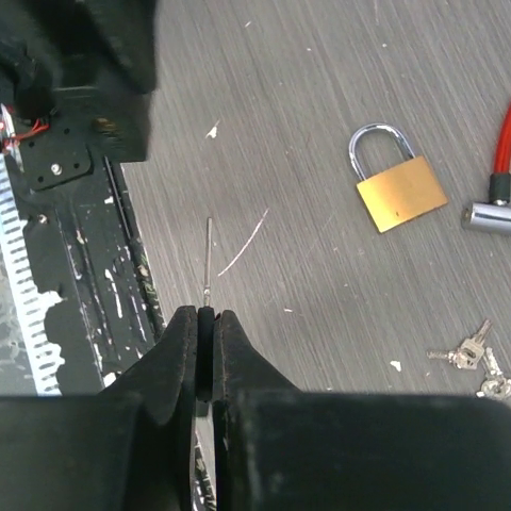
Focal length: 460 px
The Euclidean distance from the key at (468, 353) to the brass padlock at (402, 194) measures 6 in.
